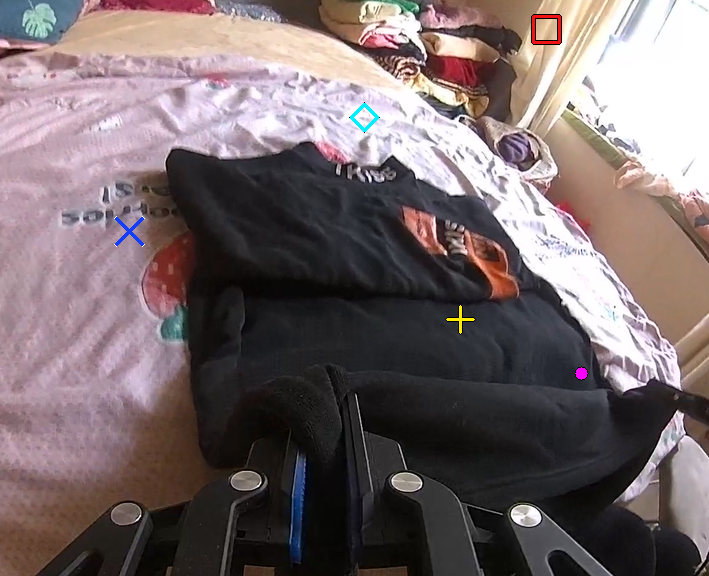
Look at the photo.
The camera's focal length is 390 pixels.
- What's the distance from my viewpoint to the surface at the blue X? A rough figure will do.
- Its depth is about 10 in.
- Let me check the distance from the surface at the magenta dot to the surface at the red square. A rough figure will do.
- Approximately 80 in.
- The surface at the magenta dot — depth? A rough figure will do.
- The depth is 13 in.
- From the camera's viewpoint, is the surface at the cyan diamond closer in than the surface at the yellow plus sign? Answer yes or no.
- no
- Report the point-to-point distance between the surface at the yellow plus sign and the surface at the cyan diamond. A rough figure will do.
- Roughly 19 in in a straight line.
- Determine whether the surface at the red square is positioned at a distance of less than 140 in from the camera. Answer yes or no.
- yes
